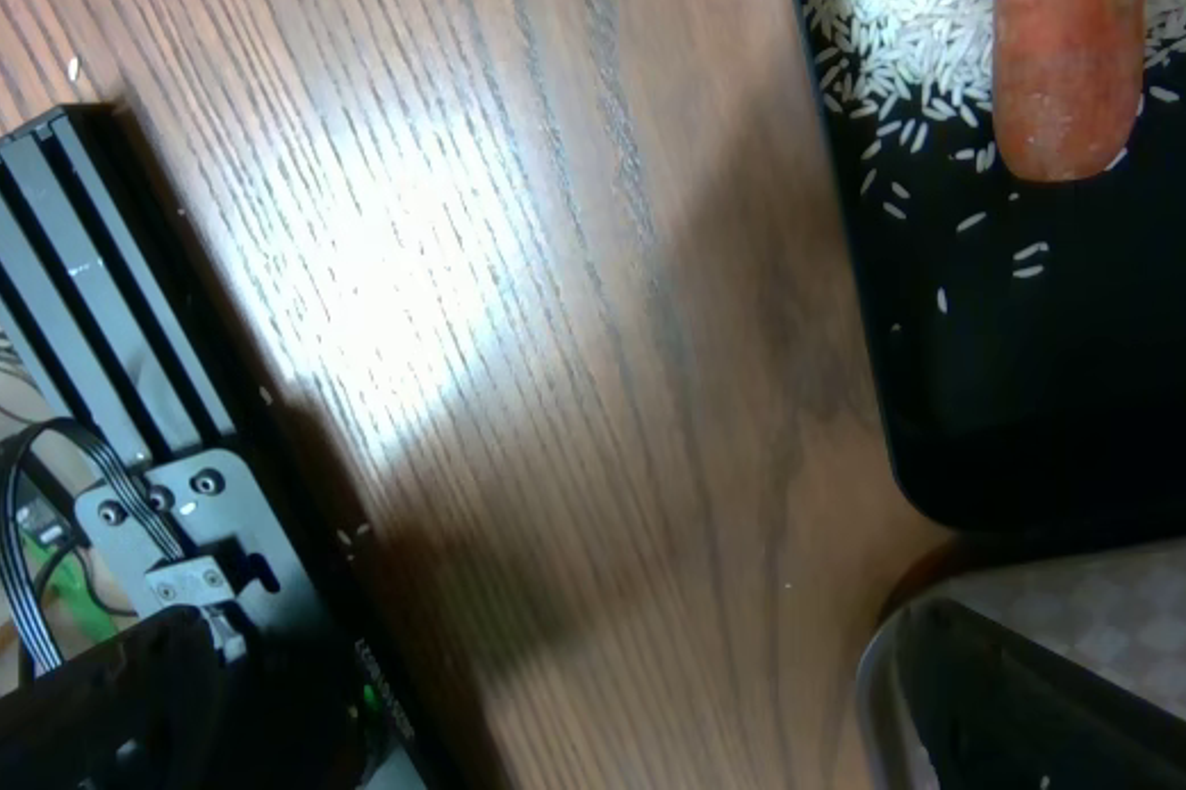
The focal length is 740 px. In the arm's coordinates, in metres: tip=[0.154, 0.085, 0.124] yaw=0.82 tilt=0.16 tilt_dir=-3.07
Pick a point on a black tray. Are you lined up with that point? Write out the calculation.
Black tray: at (1080, 392)
Going straight down, the gripper lands at: (603, 339)
Gap right in the image ~ 0.135 m
Gap up in the image ~ -0.007 m
Image right, in the arm's axes = (cos(yaw), sin(yaw)) = (cos(0.82), sin(0.82)) = (0.682, 0.731)
Image up, in the arm's axes = (-sin(yaw), cos(yaw)) = (-0.731, 0.682)
Move = gap right * image right + gap up * image up = 0.135 * (0.682, 0.731) + (-0.007) * (-0.731, 0.682) = (0.097, 0.094) m
Goal = tip + move = (0.154, 0.085) + (0.097, 0.094) = (0.251, 0.179) m
Distance to move = sqrt(0.097**2 + 0.094**2) = 0.135 m
Lined up (within 0.02 m)? 0.135 >= 0.02, so no
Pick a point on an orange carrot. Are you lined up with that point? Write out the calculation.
Orange carrot: at (1071, 12)
Going straight down, the gripper lands at: (603, 339)
Gap right in the image ~ 0.099 m
Gap up in the image ~ 0.086 m
Image right, in the arm's axes = (cos(yaw), sin(yaw)) = (cos(0.82), sin(0.82)) = (0.682, 0.731)
Image up, in the arm's axes = (-sin(yaw), cos(yaw)) = (-0.731, 0.682)
Move = gap right * image right + gap up * image up = 0.099 * (0.682, 0.731) + 0.086 * (-0.731, 0.682) = (0.005, 0.131) m
Goal = tip + move = (0.154, 0.085) + (0.005, 0.131) = (0.159, 0.216) m
Distance to move = sqrt(0.005**2 + 0.131**2) = 0.131 m
Lined up (within 0.02 m)? 0.131 >= 0.02, so no
